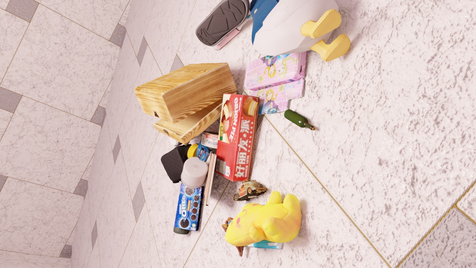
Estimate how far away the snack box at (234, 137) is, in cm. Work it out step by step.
Edge pixels: (241, 95), (231, 181)
Physical span ~ 24.5 cm
Span in pixels = sqrt((241 - 231)**2 + (181 - 95)**2) = 87 px
Focal length ~ 340 px
Depth = focal length * physical span / span in pixels = 340 * 24.5 / 87 = 95.7 cm
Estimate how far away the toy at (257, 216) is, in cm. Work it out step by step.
Edge pixels: (227, 224), (301, 218)
Physical span ~ 17.3 cm
Span in pixels = sqrt((301 - 227)**2 + (224 - 218)**2) = 74 px
Depth = focal length * physical span / span in pixels = 340 * 17.3 / 74 = 79.5 cm
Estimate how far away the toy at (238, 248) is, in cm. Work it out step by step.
Edge pixels: (227, 218), (241, 256)
Physical span ~ 10.9 cm
Span in pixels = sqrt((241 - 227)**2 + (256 - 218)**2) = 40 px
Depth = focal length * physical span / span in pixels = 340 * 10.9 / 40 = 92.7 cm
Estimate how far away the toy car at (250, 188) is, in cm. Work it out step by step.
Edge pixels: (233, 199), (263, 185)
Physical span ~ 8.8 cm
Span in pixels = sqrt((263 - 233)**2 + (199 - 185)**2) = 33 px
Depth = focal length * physical span / span in pixels = 340 * 8.8 / 33 = 90.7 cm
